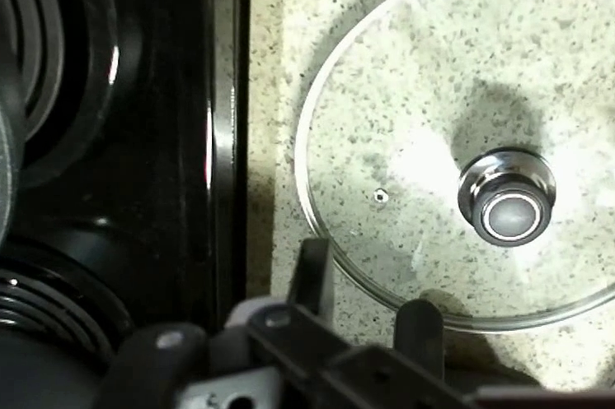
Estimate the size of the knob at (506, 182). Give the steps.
Physical size ≈ 6.1 cm
Opposite edges: (503, 246), (509, 148)
Apparent size = √((509 − 503)² + (246 − 148)²) = 98 px
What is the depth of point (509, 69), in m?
0.357
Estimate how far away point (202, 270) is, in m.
0.373
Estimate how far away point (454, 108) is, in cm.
37.2
